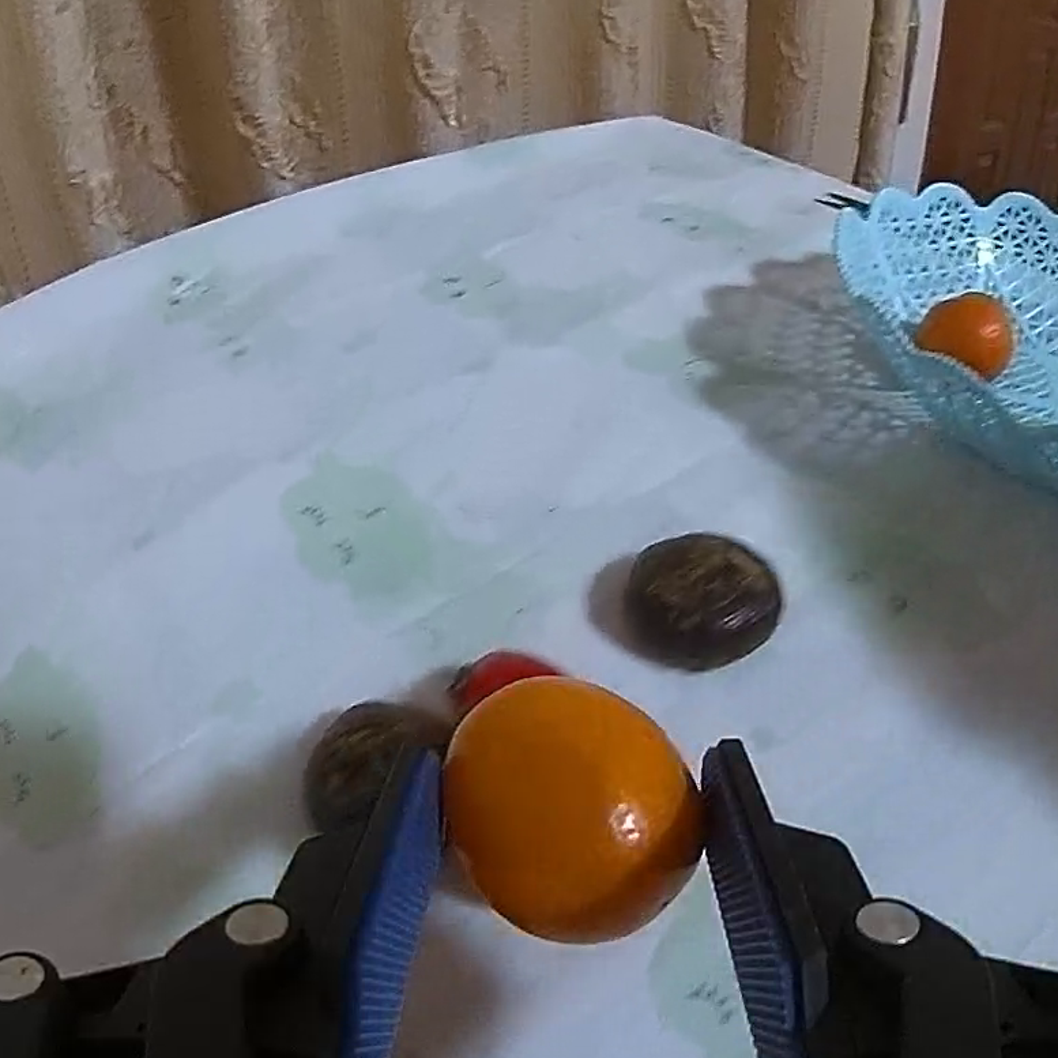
(1) Does the dark brown rough fruit located at x=704, y=601 measure more than 0.02m in width? True or false?
Solution: true
(2) Does the orange located at x=568, y=797 measure more than 0.08m in width? True or false?
Solution: false
(3) In which direction, left or right, would the dark brown rough fruit located at x=704, y=601 need to slide to be horizontally centred in this wrist-camera image?
Solution: left
(4) From where the camera sits, is the dark brown rough fruit located at x=704, y=601 farther or closer than the orange located at x=568, y=797?
Solution: farther
(5) Hey, in this wrist-cam shot, is the orange located at x=568, y=797 down or up from the dark brown rough fruit located at x=704, y=601?
Solution: down
